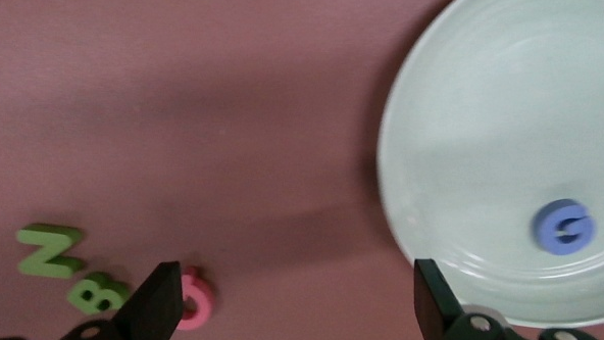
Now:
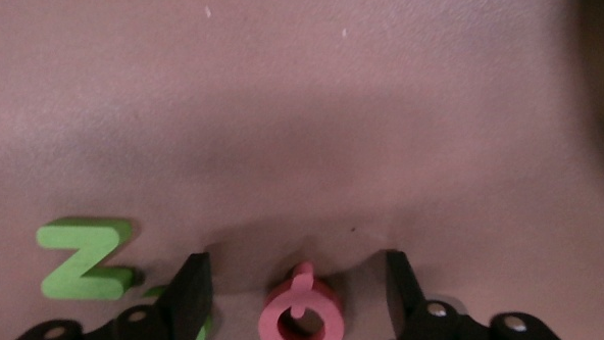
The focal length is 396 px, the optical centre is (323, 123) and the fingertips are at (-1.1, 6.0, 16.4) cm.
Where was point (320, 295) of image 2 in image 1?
[197, 288]
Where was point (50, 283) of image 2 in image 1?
[23, 264]
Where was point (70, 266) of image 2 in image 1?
[37, 256]
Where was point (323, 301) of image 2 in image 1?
[198, 291]
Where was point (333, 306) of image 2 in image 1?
[204, 295]
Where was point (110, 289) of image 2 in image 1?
[63, 271]
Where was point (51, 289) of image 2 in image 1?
[23, 268]
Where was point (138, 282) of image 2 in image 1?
[82, 268]
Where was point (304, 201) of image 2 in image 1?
[193, 230]
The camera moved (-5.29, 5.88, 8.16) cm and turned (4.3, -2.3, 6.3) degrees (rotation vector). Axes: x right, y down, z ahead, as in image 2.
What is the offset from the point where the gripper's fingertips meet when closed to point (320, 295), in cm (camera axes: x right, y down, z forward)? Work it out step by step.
Same point in image 1: (197, 288)
Lens distortion: small
Without the rotation = (197, 288) rotated by (-4.3, 2.3, -6.3) degrees = (231, 334)
Parallax in x = 231 − 320 = -89 px
Pixels from centre = 231 − 323 = -92 px
Depth = (focal length × move right − pixels from centre × move ahead) ÷ parallax = (396 × (-5.29) − (-92) × 8.16) ÷ (-89) = (-2094.84 − (-750.72)) ÷ (-89) = -1344.12 ÷ (-89) = 15.1 cm
Right of the camera = (x − centre x) × depth ÷ focal length = (320 − 323) × 15.1 ÷ 396 = -0.1 cm
Down from the camera = (y − centre y) × depth ÷ focal length = (295 − 123) × 15.1 ÷ 396 = 6.6 cm
From the fingertips = (right, down, depth) − fingertips = (-0.1, 6.6, 15.1) − (-1.1, 6.0, 16.4) = (1.0, 0.6, -1.3) cm
Would the fingertips close on that exact spot? yes
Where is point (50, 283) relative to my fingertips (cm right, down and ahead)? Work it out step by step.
Same point in image 1: (23, 264)
Lens distortion: small
Without the rotation = (23, 264) rotated by (-4.3, 2.3, -6.3) degrees = (57, 326)
Parallax in y = 326 − 283 = 43 px
Pixels from centre = 326 − 123 = 203 px
Depth = (focal length × move down − pixels from centre × move ahead) ÷ parallax = (396 × 5.88 − 203 × 8.16) ÷ 43 = (2328.48 − 1656.48) ÷ 43 = 672 ÷ 43 = 15.6 cm
Right of the camera ≈ -10.9 cm
Down from the camera ≈ 6.4 cm
From the fingertips = (right, down, depth) − fingertips = (-10.9, 6.4, 15.6) − (-1.1, 6.0, 16.4) = (-9.8, 0.4, -0.8) cm
Would the fingertips close on that exact spot? no
